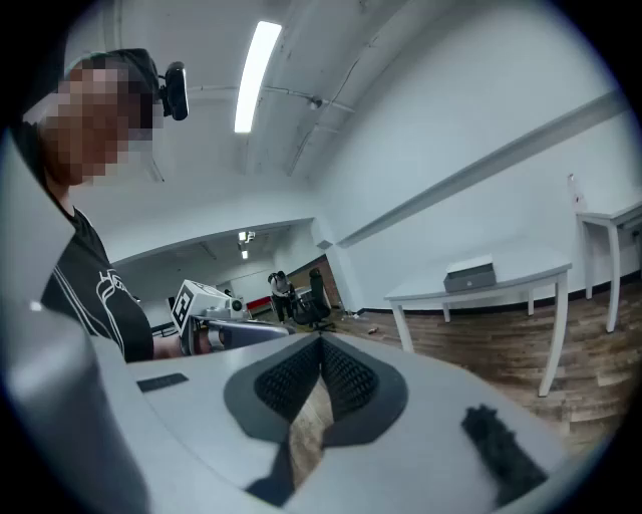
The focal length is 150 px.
camera distance pixel x=316, y=212 minus pixel x=387, y=226 ... 3.7 feet.
distance pixel x=316, y=212 to pixel x=287, y=239 ... 9.7 feet.
pixel x=287, y=239 camera range ... 19.1 feet.
viewer distance to pixel x=347, y=314 ... 10.3 feet.
sensor-to-pixel x=309, y=251 distance ... 14.5 feet.
